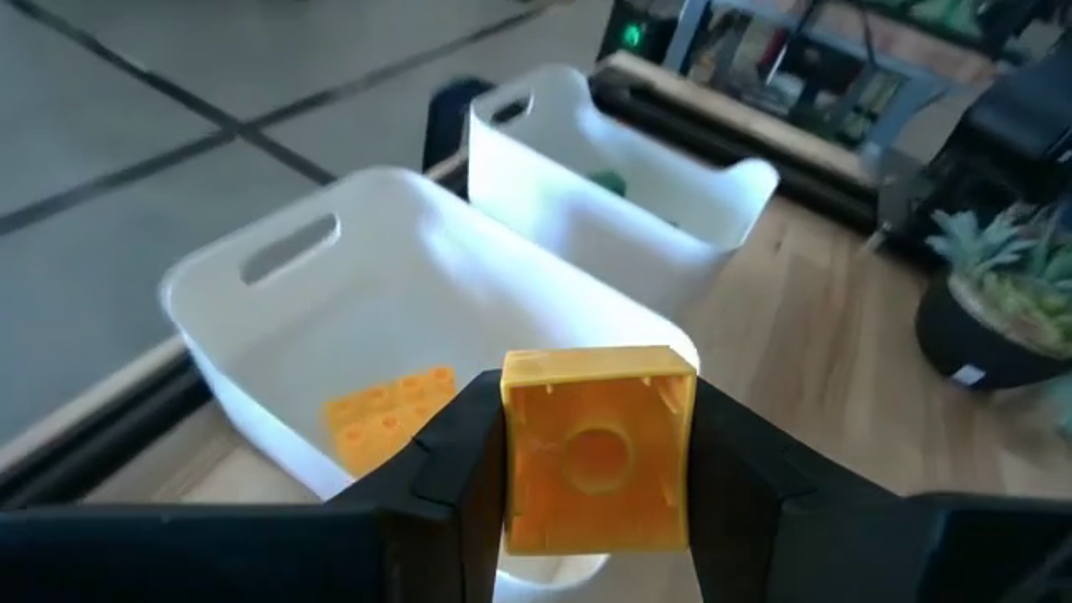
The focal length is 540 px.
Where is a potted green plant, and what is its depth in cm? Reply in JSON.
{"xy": [995, 307], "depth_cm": 35.7}
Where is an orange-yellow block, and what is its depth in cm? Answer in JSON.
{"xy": [597, 401], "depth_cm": 8.4}
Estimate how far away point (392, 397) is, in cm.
25.6
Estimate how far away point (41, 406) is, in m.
0.983
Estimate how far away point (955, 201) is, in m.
0.447
